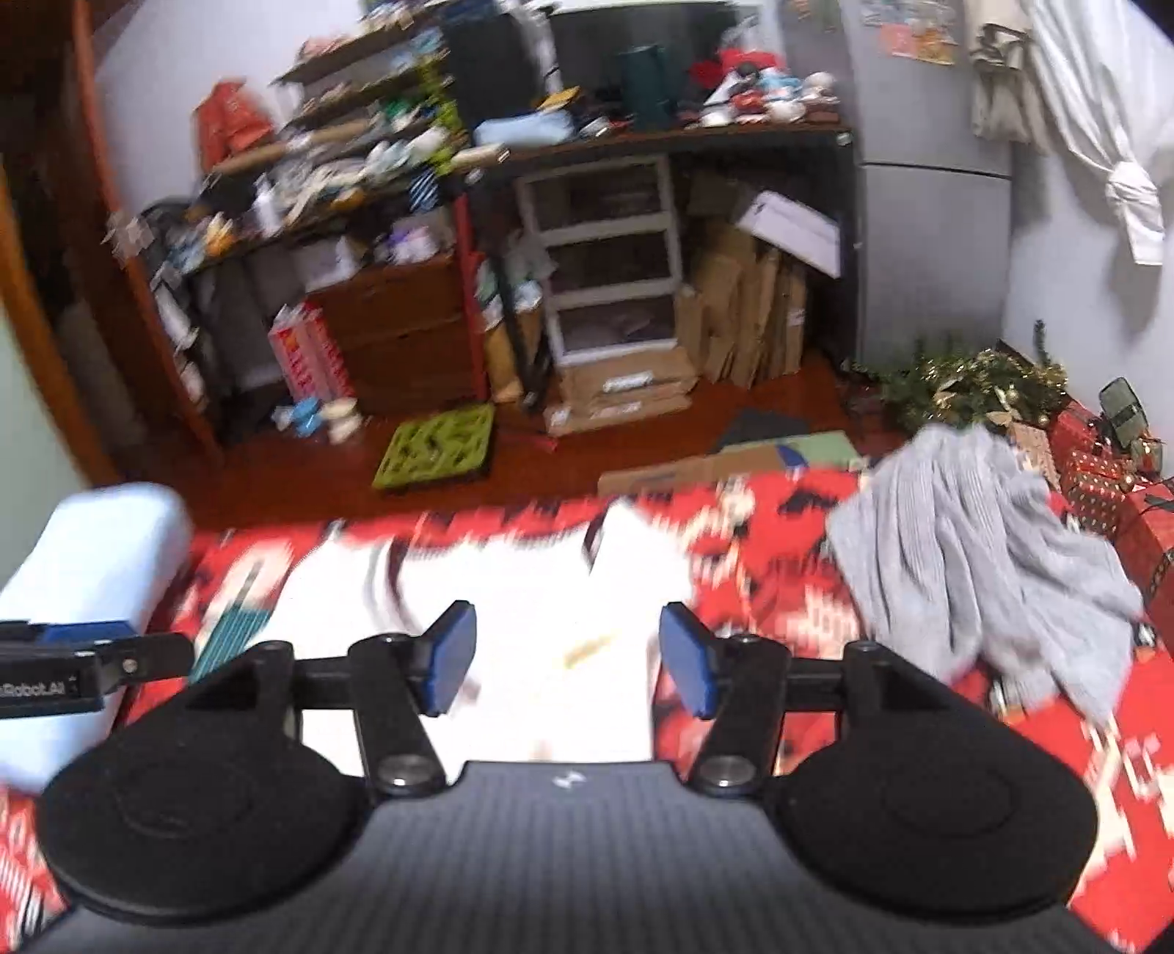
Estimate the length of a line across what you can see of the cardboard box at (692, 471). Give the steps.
True size ≈ 41.5 cm
Endpoints: (597, 488), (779, 456)
Apparent size = √((779 − 597)² + (488 − 456)²) = 185 px
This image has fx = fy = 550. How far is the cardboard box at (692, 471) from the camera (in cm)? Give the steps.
Distance = focal length × true size ÷ apparent size = 550 × 41.5 ÷ 185 = 123.4 cm
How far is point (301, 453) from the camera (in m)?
1.671
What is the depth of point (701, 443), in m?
1.261
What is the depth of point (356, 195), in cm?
127.6
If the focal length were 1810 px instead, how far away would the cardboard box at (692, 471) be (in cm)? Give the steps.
Distance = focal length × true size ÷ apparent size = 1810 × 41.5 ÷ 185 = 406.0 cm
